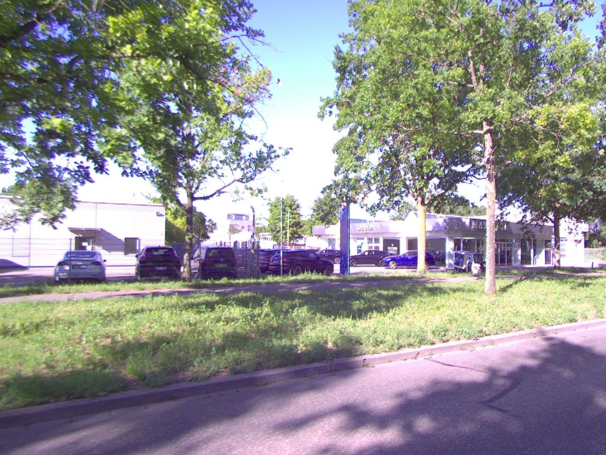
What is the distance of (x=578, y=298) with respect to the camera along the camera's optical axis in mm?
10280

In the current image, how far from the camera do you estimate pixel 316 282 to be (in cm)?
1396

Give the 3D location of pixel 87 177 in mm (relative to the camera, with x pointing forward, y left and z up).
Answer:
(5229, 2627, 586)

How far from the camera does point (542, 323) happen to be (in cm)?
737

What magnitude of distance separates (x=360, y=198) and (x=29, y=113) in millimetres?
17995

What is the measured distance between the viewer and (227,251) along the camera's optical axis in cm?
1963

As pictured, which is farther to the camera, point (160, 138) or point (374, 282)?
point (374, 282)

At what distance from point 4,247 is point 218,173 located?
1882 cm

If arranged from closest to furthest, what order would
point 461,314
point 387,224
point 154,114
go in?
point 154,114 < point 461,314 < point 387,224

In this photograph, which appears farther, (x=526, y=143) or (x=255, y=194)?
(x=255, y=194)

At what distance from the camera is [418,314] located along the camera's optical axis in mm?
8043

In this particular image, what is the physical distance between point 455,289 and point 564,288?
12.0ft

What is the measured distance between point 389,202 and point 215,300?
45.7 ft

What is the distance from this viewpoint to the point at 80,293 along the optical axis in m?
9.92

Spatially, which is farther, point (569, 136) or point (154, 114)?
point (569, 136)

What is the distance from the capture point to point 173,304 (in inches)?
351

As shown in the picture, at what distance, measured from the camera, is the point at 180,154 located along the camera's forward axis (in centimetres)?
492

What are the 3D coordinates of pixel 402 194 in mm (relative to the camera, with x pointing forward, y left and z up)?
(21736, -5351, 1721)

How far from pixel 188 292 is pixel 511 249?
134ft

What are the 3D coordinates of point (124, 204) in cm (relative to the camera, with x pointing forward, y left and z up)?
(3136, 1316, 158)

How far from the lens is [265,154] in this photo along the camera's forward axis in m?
19.0

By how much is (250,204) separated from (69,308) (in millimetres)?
12168

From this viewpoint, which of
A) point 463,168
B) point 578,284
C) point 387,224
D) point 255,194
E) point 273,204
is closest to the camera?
point 578,284
